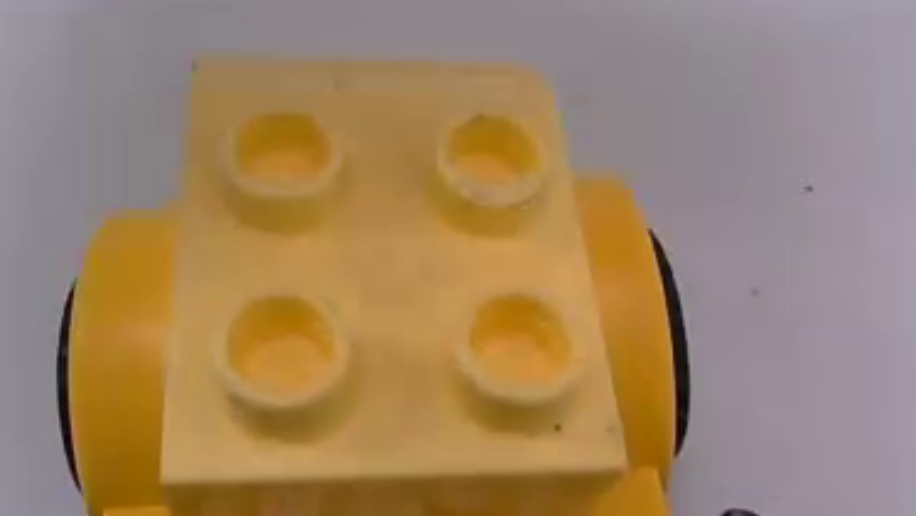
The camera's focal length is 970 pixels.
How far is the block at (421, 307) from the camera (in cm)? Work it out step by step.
Real size: about 3.3 cm
Edges: (173, 307), (595, 307)
Size in the image = 595 - 173 = 422 px
Depth = focal length * real size / size in the image = 970 * 3.3 / 422 = 7.6 cm
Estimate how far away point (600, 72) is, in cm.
16.1
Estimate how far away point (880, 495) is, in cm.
10.9
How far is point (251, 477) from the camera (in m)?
0.069
